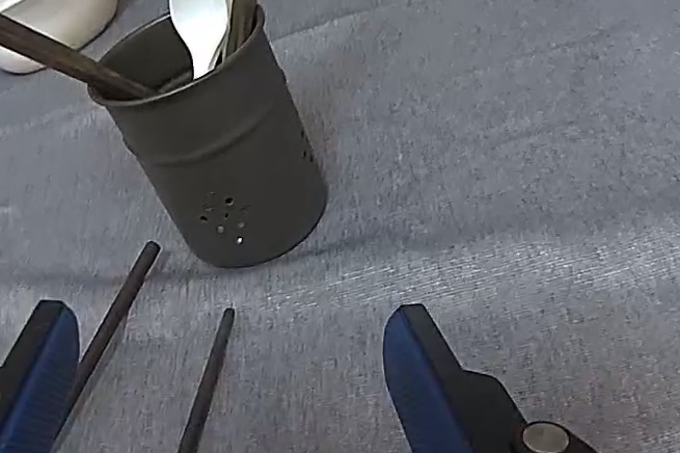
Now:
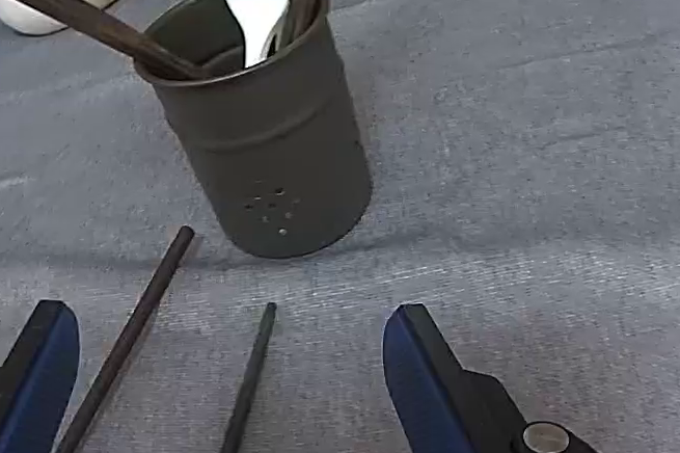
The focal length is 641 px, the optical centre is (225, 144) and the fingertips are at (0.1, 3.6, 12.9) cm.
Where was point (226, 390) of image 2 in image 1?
[186, 392]
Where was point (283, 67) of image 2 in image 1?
[222, 80]
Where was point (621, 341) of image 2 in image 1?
[569, 328]
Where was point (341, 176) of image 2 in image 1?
[295, 186]
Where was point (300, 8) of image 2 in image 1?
[239, 26]
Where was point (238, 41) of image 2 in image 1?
[188, 63]
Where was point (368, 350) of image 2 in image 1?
[319, 349]
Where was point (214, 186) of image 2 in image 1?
[170, 201]
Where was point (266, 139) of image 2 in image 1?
[212, 152]
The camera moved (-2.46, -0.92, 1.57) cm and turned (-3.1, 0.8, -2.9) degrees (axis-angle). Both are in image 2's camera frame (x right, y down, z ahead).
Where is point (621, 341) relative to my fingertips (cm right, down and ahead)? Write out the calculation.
In image 1: (569, 328)
Lens distortion: too large to triangulate
Estimated depth: about 19.1 cm
Right of the camera: about 14.3 cm
Down from the camera: about 7.1 cm
From the fingertips = (right, down, depth) - fingertips = (14.3, 7.1, 19.1) - (0.1, 3.6, 12.9) = (14.2, 3.5, 6.2) cm
Would the fingertips close on that exact spot? no
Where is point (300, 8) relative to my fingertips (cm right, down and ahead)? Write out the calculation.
In image 1: (239, 26)
Lens distortion: small
Corrected for the turn = (239, 26) rotated by (3.1, -0.8, 2.9) degrees = (237, -10)
Parallax in x = 237 - 300 = -63 px
Pixels from centre = 237 - 225 = 12 px
Depth = (focal length * move right - pixels from centre * move ahead) / parallax = (641 * (-2.46) - 12 * 1.57) / (-63) = (-1576.86 - 18.84) / (-63) = -1595.7 / (-63) = 25.3 cm
Right of the camera = (x - centre x) * depth / focal length = (300 - 225) * 25.3 / 641 = 3.0 cm
Down from the camera = (y - centre y) * depth / focal length = (8 - 144) * 25.3 / 641 = -5.4 cm
From the fingertips = (right, down, depth) - fingertips = (3.0, -5.4, 25.3) - (0.1, 3.6, 12.9) = (2.9, -9.0, 12.4) cm
Would the fingertips close on that exact spot? no
